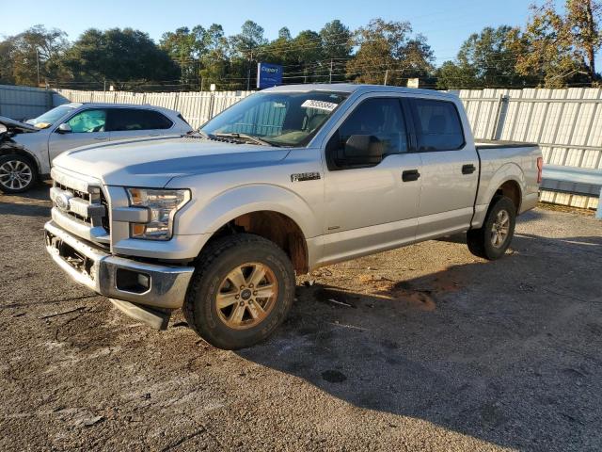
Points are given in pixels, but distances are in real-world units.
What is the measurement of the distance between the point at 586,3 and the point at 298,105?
2207 cm

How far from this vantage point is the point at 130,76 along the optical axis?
75750 millimetres

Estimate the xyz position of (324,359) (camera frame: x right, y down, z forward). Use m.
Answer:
(0.17, 0.96, 3.31)

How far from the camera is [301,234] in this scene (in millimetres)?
3645

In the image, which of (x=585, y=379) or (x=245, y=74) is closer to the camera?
(x=585, y=379)

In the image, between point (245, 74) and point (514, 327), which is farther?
point (245, 74)

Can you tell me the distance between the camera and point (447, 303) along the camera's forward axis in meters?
4.54

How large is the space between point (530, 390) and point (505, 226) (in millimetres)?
3297

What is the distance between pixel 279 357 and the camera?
3309 millimetres

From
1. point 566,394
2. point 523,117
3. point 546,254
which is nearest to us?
point 566,394

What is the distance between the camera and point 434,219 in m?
4.79

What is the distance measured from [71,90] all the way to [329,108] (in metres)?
29.8

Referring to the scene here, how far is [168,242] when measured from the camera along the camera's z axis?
2904 mm

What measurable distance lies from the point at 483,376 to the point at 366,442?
1175 mm

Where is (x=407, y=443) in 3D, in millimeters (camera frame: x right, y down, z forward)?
(577, 1176, 2477)

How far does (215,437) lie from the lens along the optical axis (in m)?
2.45

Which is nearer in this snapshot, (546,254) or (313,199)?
(313,199)

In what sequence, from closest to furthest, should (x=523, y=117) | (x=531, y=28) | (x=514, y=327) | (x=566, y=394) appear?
(x=566, y=394)
(x=514, y=327)
(x=523, y=117)
(x=531, y=28)

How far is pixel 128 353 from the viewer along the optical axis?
3250 mm

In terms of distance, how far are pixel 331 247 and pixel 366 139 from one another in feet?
3.04

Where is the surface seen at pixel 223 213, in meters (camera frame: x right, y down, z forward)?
(-0.52, -0.08, 3.06)

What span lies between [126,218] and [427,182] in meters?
2.89

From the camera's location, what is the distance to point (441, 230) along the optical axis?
4977mm
